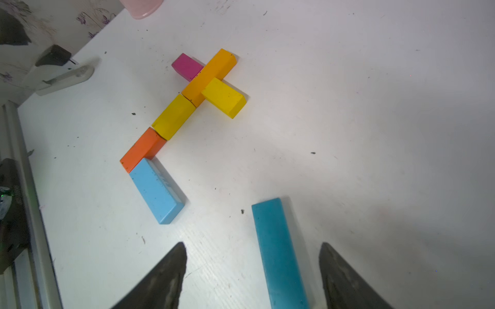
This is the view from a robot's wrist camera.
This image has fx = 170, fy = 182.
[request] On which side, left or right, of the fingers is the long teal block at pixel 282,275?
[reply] Right
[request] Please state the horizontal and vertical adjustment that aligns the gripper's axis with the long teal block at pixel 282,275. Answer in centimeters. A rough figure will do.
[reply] Right 3 centimeters, down 6 centimeters
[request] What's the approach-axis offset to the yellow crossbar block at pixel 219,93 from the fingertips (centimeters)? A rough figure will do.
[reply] 18 centimeters
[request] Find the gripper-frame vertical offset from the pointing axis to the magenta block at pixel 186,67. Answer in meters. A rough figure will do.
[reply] Up 0.08 meters
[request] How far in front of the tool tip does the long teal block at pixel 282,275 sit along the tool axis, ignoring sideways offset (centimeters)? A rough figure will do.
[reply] 3 centimeters
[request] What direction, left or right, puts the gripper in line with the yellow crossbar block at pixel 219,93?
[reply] Left
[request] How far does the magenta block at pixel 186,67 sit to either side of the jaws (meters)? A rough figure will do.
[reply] Left 0.10 meters
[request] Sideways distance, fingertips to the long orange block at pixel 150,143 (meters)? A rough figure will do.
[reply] Left 0.14 meters
